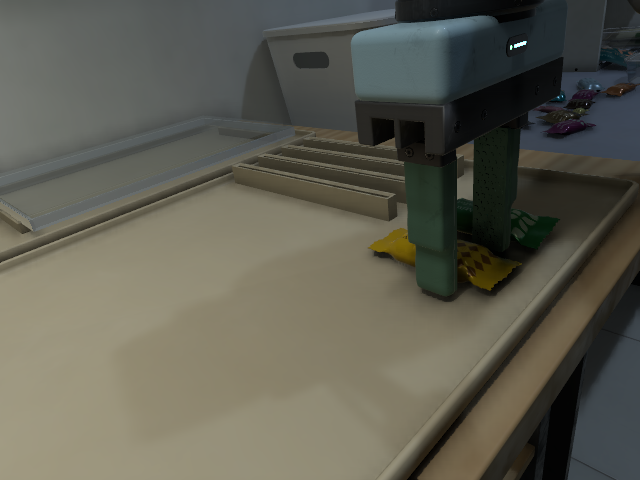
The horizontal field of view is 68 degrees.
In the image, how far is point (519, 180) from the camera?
1.268 ft

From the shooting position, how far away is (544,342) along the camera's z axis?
0.723 feet

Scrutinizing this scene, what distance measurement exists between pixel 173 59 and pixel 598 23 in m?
0.961

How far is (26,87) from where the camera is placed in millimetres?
570

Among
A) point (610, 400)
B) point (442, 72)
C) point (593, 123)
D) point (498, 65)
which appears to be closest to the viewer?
point (442, 72)

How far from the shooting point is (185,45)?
0.700 metres

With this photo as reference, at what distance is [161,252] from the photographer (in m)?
0.350

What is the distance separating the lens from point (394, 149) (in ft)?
1.483

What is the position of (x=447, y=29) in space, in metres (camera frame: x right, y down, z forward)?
(0.046, -0.076, 0.169)

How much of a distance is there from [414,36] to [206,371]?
6.78 inches

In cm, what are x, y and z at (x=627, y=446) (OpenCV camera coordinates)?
(69.6, 46.7, 106.4)

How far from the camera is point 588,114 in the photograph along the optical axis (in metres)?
0.769

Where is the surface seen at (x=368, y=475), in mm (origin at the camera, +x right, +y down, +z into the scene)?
(17, 83, 165)

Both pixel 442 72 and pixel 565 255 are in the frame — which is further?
pixel 565 255

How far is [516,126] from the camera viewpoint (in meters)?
0.246

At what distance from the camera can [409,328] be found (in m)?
0.234

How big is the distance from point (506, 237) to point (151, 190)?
1.173 feet

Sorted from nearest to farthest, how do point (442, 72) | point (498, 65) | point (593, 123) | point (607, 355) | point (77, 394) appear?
point (442, 72) → point (498, 65) → point (77, 394) → point (593, 123) → point (607, 355)

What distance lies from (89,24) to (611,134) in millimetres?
741

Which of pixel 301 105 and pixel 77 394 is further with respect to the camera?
pixel 301 105

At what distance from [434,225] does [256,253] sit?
0.144 m

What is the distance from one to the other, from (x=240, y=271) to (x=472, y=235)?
0.149 m

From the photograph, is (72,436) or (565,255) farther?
(565,255)
